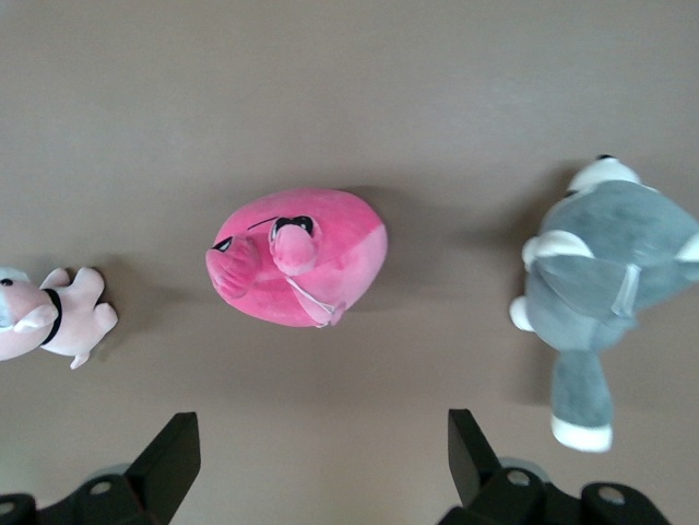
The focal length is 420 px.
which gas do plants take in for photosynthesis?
Plants take in carbon dioxide for photosynthesis.

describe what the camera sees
Three plush toys, a pale pink one, a bright pink round one and a grey and white one, lie on a plain pale surface with two black gripper fingers at the bottom edge.

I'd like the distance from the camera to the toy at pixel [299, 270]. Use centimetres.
34.1 cm.

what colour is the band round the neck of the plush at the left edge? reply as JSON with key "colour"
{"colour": "black"}

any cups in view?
No, no cups.

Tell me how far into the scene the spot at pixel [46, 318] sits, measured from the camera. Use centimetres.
47.7 cm.

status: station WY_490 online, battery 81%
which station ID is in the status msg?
The station ID is WY_490.

